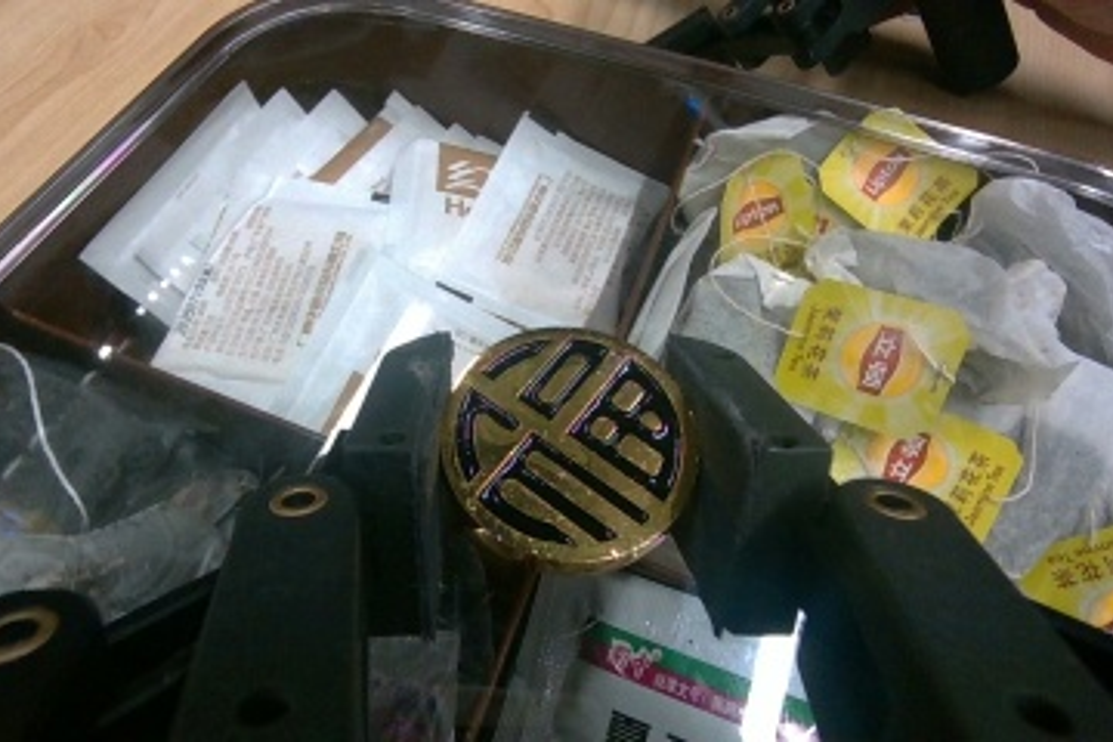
Any idea how wide the white translucent sachet located at [564, 208] is? (in centimeters) Roughly is fine. -> It's about 4 cm across.
How far back from the lens is the white translucent sachet located at [564, 208]? (in centimeters) Roughly is fine. -> Estimated at 19 cm.
